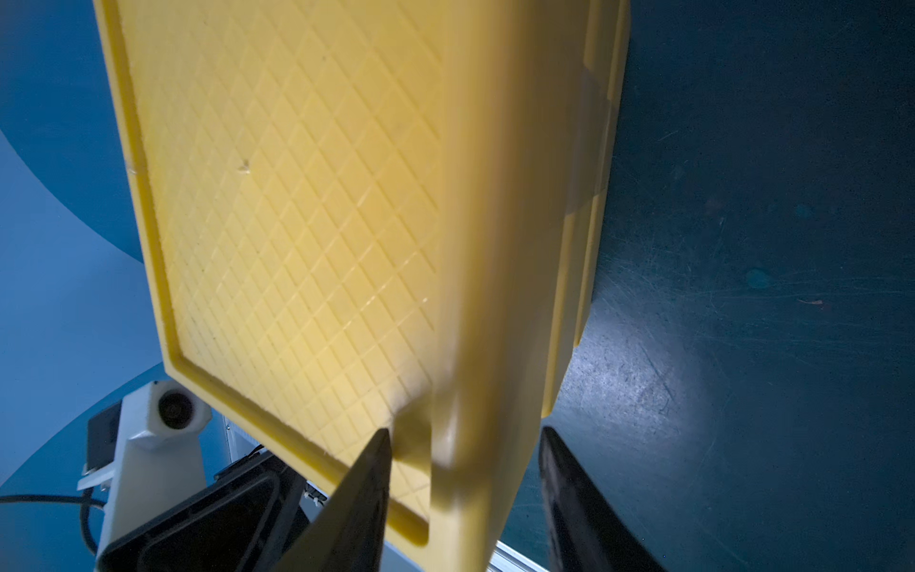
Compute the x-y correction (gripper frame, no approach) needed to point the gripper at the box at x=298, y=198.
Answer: 46 millimeters left, 65 millimeters up
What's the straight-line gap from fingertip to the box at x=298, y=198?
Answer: around 84 millimeters
